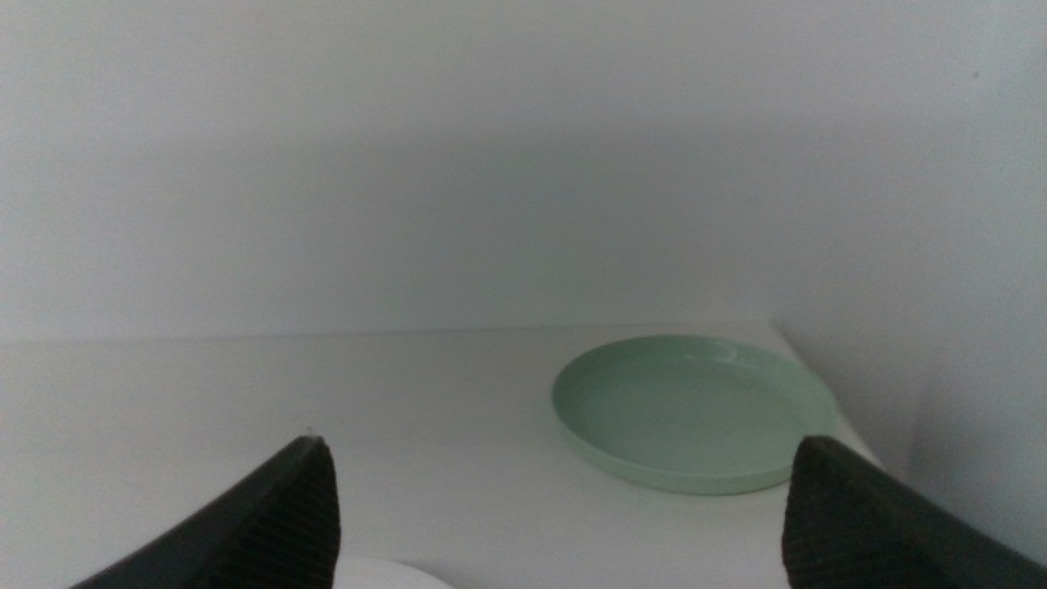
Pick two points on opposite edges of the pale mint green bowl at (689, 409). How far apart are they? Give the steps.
Physical size ≈ 19.0 cm
Edge pixels: (557, 414), (836, 414)
Size in the image = 836 − 557 = 279 px
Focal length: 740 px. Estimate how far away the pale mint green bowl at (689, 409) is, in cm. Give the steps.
Distance = focal length × physical size / size in the image = 740 × 19.0 / 279 = 50.4 cm
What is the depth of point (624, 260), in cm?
65.0
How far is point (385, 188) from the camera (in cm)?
62.0
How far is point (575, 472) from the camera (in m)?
0.46
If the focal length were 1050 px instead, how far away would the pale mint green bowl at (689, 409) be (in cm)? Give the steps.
Distance = focal length × physical size / size in the image = 1050 × 19.0 / 279 = 71.5 cm
